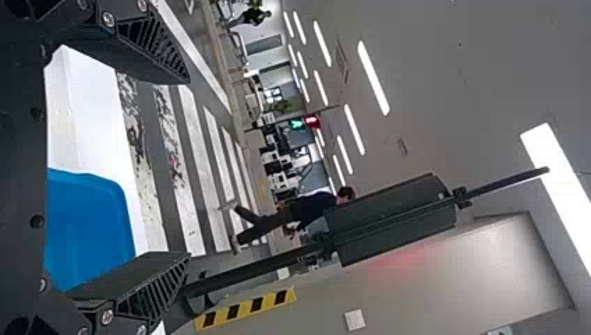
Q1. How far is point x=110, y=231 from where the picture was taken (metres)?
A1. 0.44 metres.

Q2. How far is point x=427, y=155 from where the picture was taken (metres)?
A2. 3.81 metres.

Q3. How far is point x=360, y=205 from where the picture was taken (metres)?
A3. 1.77 metres.

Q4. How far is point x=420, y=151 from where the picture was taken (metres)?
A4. 3.99 metres.

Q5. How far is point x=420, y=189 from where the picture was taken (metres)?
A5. 1.76 metres.

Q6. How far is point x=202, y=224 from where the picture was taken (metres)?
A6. 3.13 metres.

